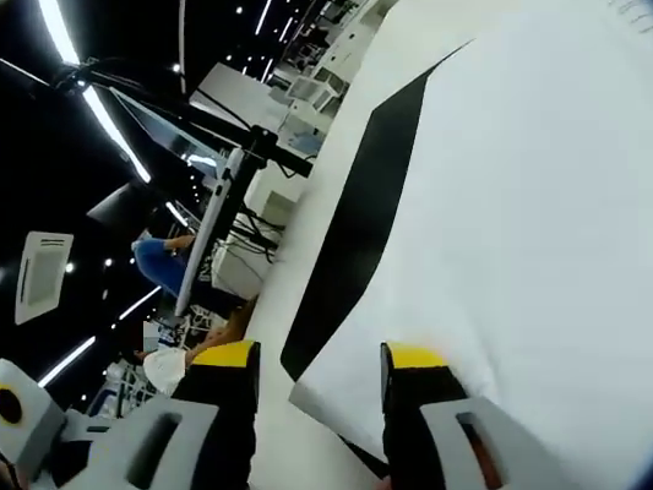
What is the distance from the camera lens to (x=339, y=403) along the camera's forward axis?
13.0cm

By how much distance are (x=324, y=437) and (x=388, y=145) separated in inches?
9.62

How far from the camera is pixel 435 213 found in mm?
136

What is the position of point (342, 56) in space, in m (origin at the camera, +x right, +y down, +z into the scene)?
(0.177, -1.818, 2.031)

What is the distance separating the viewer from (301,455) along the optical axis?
0.453 feet

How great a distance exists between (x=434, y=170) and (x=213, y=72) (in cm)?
507.1

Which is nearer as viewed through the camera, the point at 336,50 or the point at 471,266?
the point at 471,266

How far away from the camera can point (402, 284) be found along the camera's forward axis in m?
0.14

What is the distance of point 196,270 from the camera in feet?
1.13

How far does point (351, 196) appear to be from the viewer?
25.6 cm

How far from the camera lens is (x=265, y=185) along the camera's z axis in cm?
185.1

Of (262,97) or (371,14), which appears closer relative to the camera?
(371,14)

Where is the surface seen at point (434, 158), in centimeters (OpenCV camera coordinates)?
(7.2, -5.7, 15.5)

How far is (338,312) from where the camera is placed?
0.19 m

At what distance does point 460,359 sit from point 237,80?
16.161 feet

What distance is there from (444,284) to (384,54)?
0.47m

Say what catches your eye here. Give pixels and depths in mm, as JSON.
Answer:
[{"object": "page", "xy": [501, 241], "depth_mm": 89}, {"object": "folder", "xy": [366, 179], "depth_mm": 240}]
